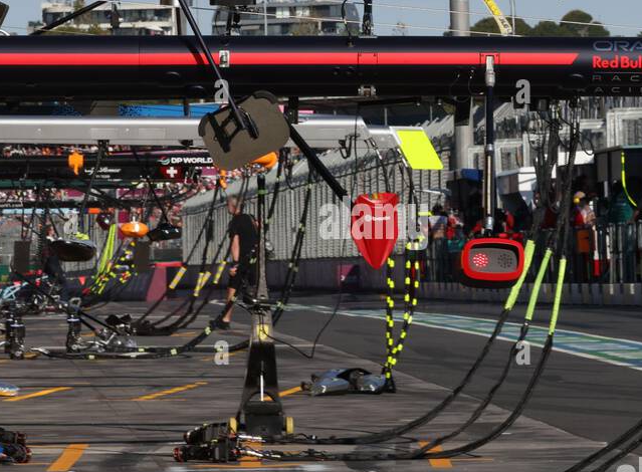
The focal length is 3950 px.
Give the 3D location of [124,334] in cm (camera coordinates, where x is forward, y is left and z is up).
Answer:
(5853, 292, -147)

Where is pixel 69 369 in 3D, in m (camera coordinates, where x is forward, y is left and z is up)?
(53.38, 3.39, -1.80)

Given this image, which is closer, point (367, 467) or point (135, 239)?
point (367, 467)

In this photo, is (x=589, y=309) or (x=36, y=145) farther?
(x=589, y=309)

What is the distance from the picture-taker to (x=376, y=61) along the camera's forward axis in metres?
21.7

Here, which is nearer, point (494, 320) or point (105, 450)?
point (105, 450)

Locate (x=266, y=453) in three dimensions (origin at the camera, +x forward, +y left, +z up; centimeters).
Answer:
(2951, 41, -163)

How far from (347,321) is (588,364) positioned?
94.3 ft

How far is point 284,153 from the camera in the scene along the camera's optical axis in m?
32.1

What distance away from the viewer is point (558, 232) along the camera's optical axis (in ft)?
72.2

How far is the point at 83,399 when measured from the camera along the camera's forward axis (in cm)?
4268

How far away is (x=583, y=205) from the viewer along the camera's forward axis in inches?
3133

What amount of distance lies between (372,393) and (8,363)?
1585 cm

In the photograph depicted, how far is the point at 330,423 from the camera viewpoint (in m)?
35.1

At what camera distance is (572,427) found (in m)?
34.3

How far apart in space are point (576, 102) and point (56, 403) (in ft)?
61.8

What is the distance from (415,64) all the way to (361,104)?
181 cm

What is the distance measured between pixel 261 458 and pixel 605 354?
72.6 feet

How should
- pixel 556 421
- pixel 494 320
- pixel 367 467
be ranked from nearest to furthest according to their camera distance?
pixel 367 467 → pixel 556 421 → pixel 494 320

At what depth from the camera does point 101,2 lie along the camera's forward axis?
19699mm

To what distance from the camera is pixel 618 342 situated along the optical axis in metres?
55.3

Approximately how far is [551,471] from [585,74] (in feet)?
21.0

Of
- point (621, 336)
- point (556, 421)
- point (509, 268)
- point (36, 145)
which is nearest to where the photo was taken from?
point (509, 268)
